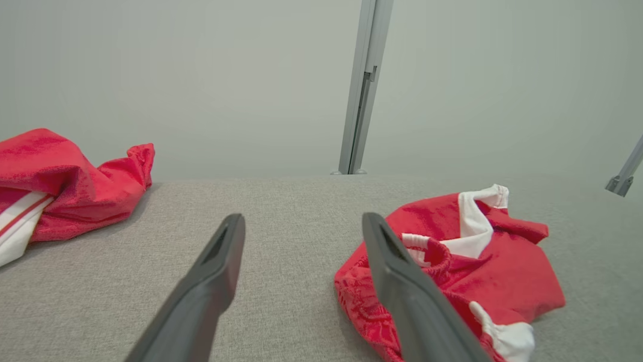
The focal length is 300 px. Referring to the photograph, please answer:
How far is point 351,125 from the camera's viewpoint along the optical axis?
2.377 ft

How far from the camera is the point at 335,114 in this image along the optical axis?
69.7 cm

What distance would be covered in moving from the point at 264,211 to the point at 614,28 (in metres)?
1.00

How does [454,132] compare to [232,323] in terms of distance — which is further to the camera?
[454,132]

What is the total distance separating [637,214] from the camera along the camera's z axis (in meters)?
0.46

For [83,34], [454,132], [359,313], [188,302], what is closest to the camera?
[188,302]

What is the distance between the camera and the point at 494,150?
851 millimetres

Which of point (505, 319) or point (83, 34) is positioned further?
point (83, 34)

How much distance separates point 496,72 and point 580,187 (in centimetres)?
33.7

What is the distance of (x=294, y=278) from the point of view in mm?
249

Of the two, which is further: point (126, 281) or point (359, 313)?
point (126, 281)

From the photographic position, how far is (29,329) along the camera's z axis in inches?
7.29

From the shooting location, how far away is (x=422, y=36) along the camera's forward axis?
2.180 feet

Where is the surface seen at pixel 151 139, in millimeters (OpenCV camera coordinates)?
(-361, -89, 617)

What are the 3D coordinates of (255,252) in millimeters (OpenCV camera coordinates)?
(-61, 66, 272)

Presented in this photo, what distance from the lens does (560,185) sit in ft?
1.80

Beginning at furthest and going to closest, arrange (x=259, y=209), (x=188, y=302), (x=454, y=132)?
(x=454, y=132) > (x=259, y=209) > (x=188, y=302)

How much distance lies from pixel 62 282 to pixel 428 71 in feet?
2.45

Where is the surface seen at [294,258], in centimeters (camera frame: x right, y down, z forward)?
(-2.5, 7.0, 27.0)

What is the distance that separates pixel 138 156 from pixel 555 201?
60.5 centimetres

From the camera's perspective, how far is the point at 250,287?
0.775 feet

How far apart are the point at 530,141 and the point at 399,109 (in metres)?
0.42

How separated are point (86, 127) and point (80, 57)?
13.7cm
